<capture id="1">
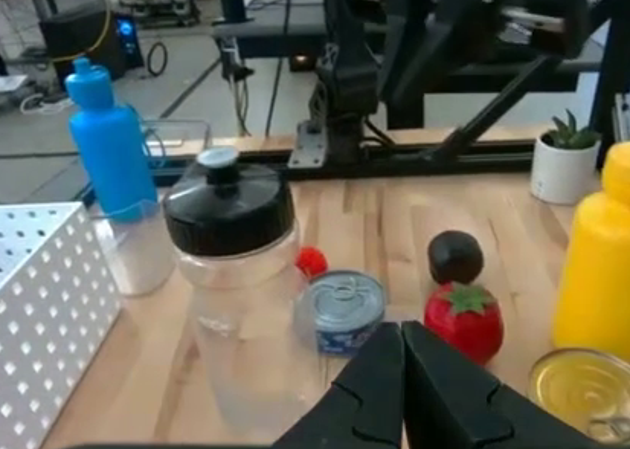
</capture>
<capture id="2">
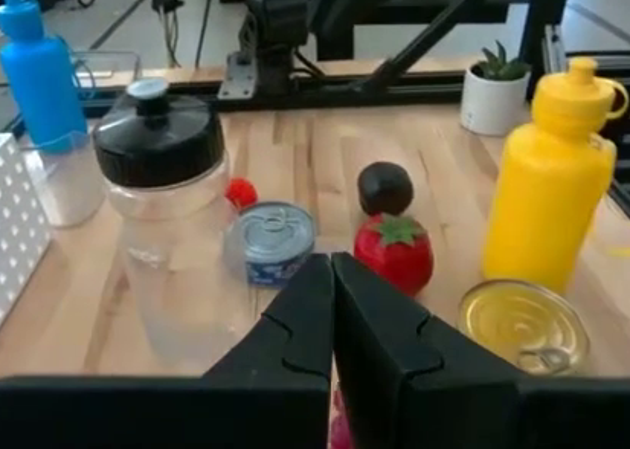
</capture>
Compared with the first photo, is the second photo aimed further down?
yes
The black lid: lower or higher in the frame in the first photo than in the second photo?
lower
